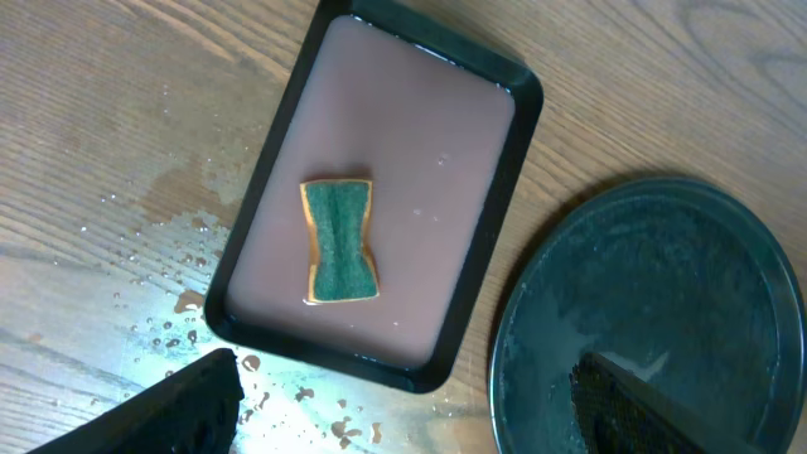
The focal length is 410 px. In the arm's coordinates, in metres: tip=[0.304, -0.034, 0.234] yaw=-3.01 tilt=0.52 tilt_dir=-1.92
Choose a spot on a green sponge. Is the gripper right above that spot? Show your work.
Green sponge: pixel (337, 199)
Going straight down, the gripper lands at: (331, 272)
Error right in the picture ≈ 0.004 m
Error up in the picture ≈ 0.054 m
Picture right, in the arm's axes = (cos(yaw), sin(yaw)) = (cos(-3.01), sin(-3.01)) = (-0.991, -0.131)
Picture up, in the arm's axes = (-sin(yaw), cos(yaw)) = (0.131, -0.991)
Move = error right × picture right + error up × picture up = 0.004 × (-0.991, -0.131) + 0.054 × (0.131, -0.991) = (0.003, -0.054) m
New position = tip + move = (0.304, -0.034) + (0.003, -0.054) = (0.307, -0.088) m
Length of the move = √(0.003² + (-0.054)²) = 0.054 m
Lined up (within 0.02 m)? 0.054 ≥ 0.02, so no
